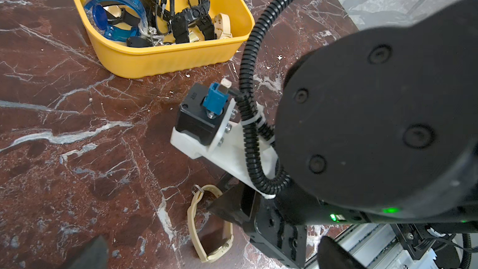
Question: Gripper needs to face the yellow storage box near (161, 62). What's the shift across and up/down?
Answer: 67 millimetres left and 41 millimetres up

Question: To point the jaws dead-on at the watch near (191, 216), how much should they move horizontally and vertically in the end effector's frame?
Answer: 25 millimetres left and 98 millimetres down

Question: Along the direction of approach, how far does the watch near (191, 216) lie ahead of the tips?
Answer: approx. 106 millimetres

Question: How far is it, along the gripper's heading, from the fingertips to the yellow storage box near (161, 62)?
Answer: approx. 216 millimetres

